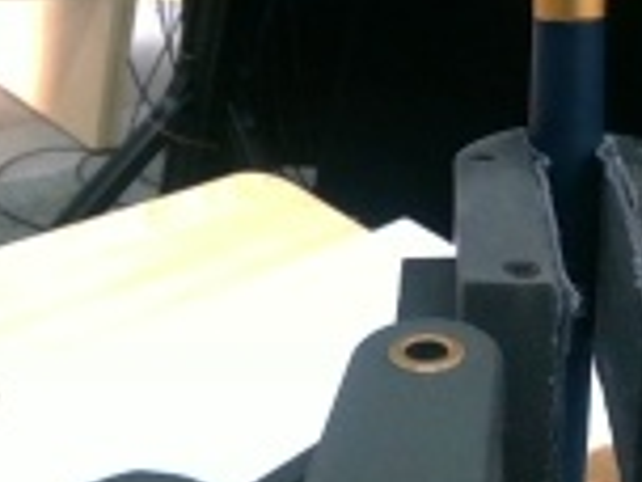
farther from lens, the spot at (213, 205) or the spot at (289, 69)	The spot at (289, 69)
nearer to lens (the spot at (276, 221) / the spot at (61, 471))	The spot at (61, 471)
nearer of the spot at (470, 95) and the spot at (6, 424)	The spot at (6, 424)
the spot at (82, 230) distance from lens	18.4 inches
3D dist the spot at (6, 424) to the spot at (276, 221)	8.2 inches
